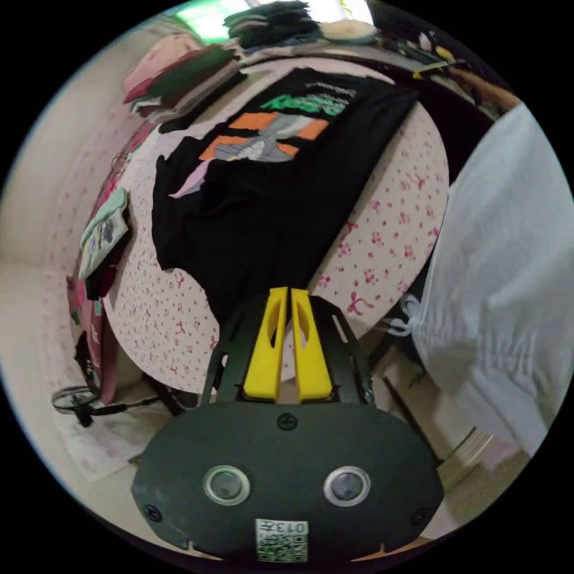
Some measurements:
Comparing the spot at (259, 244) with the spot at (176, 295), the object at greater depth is the spot at (176, 295).
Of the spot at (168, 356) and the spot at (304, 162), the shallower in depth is the spot at (304, 162).
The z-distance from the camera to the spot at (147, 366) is 32 centimeters.
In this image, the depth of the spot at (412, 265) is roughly 19 centimeters.
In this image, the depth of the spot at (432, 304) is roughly 17 centimeters.
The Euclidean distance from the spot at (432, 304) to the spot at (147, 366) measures 60 centimeters.
